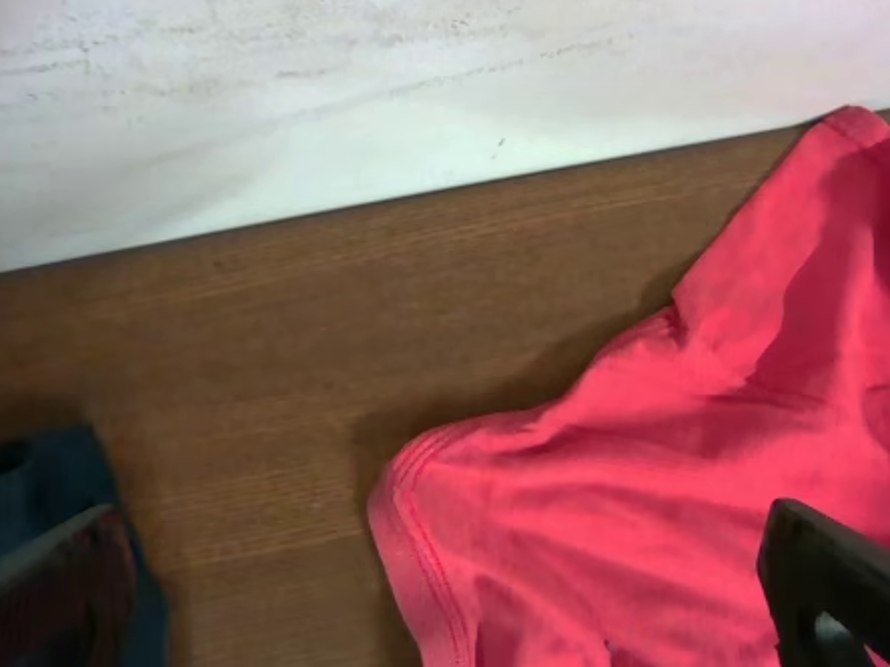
* **the coral cloth at (852, 377) separation from fingertips:** 26.4 centimetres
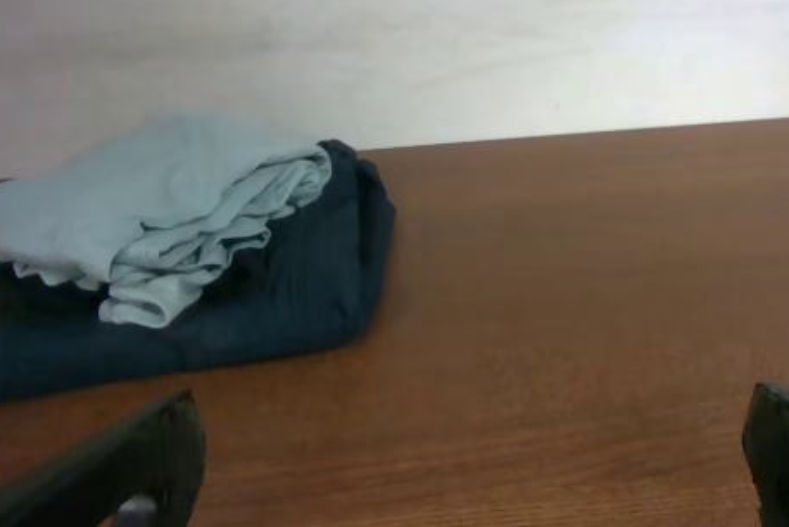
* **the grey garment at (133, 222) separation from fingertips:** 29.9 centimetres
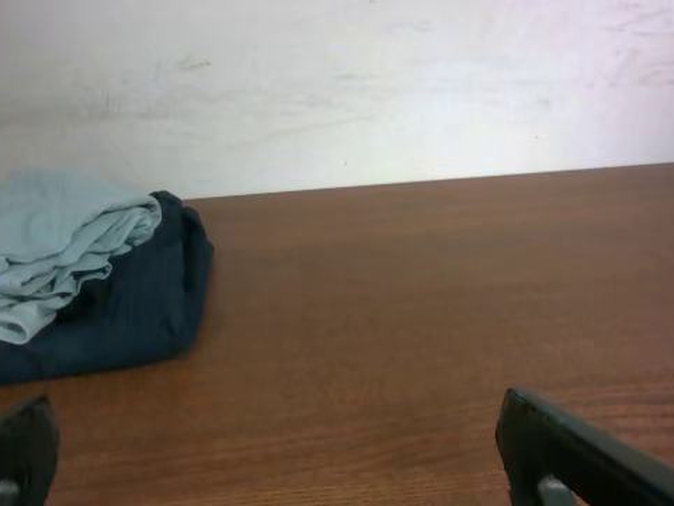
* **the grey garment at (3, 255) separation from fingertips:** 30.2 centimetres
